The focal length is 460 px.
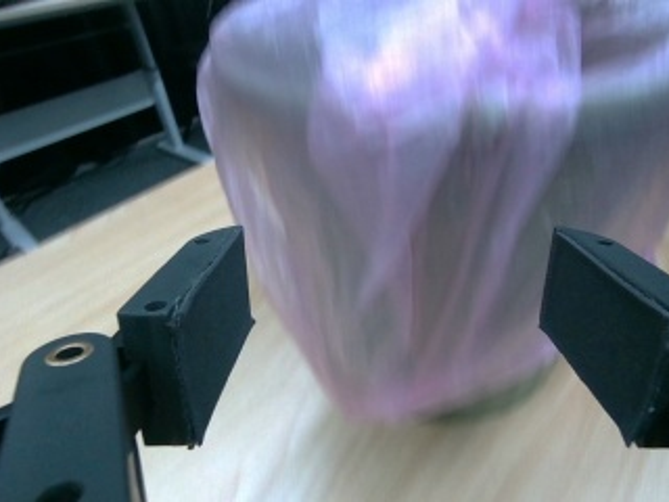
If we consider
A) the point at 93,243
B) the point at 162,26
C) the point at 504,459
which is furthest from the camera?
the point at 162,26

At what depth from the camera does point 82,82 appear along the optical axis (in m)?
1.874

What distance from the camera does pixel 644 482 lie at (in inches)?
8.76

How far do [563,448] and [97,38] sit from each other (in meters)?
2.140

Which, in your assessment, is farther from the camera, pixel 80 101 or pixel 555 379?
pixel 80 101

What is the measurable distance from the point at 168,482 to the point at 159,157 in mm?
2123

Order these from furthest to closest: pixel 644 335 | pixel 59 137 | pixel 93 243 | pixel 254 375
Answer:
1. pixel 59 137
2. pixel 93 243
3. pixel 254 375
4. pixel 644 335

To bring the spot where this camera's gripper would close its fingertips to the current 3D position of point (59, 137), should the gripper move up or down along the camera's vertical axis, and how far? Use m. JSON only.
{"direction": "up", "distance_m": 0.454}

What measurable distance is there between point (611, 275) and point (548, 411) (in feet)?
0.708

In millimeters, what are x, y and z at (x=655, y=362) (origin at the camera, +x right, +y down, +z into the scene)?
(51, 18, 69)

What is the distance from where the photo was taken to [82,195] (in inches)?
76.88

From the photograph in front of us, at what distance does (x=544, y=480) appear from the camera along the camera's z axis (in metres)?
0.230

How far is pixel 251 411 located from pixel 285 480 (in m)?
0.051

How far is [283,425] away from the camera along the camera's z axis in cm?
27.4

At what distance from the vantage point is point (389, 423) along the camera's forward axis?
0.266m

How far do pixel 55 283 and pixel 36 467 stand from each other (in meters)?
0.419

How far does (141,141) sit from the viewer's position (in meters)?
2.258

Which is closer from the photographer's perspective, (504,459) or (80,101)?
(504,459)

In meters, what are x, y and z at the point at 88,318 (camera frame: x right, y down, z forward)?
(-0.195, 0.054, 0.370)

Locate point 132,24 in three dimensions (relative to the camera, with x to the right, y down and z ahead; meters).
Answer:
(-0.789, -0.891, 1.815)

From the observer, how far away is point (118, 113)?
1.964 m

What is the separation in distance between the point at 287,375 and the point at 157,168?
199.8 cm

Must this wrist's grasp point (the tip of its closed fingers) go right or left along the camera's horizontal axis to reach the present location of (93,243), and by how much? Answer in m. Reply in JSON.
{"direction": "left", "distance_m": 0.252}

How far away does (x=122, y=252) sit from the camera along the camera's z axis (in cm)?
44.0

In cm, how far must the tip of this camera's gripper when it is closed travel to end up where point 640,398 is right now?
5.6

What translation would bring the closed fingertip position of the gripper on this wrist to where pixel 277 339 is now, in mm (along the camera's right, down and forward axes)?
(-57, 56, 216)

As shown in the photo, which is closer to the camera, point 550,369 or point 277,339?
point 550,369
